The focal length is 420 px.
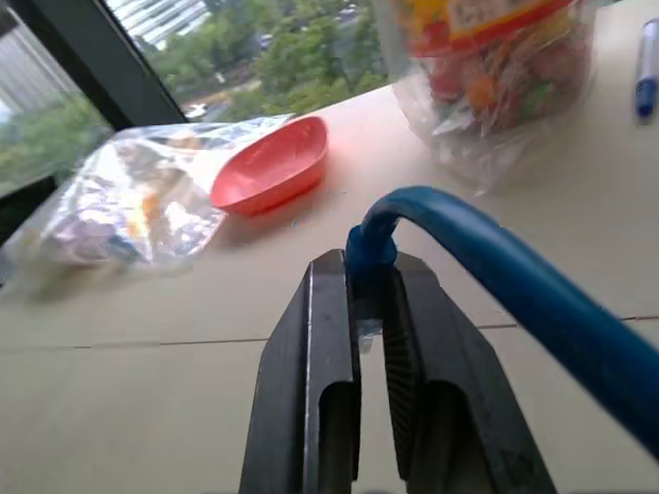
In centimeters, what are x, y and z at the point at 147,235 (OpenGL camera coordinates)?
(-22.2, 1.4, -50.6)

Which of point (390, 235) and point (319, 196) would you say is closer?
point (390, 235)

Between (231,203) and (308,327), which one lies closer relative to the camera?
(308,327)

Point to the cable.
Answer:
(490, 256)

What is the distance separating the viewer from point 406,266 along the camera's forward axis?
0.270 ft

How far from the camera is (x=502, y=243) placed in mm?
53

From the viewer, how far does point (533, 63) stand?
292mm

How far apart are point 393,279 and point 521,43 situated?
0.273 m

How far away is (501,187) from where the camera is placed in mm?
296

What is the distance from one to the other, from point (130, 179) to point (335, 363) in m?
0.584

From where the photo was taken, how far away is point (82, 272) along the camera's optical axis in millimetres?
603

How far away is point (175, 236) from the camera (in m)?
0.489

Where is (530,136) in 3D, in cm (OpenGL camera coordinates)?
(15.1, 8.3, -31.4)

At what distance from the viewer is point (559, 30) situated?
0.279 m

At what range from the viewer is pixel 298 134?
517 millimetres

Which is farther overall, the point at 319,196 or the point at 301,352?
the point at 319,196

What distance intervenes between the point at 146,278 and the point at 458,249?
493 millimetres

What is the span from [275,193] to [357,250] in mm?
366
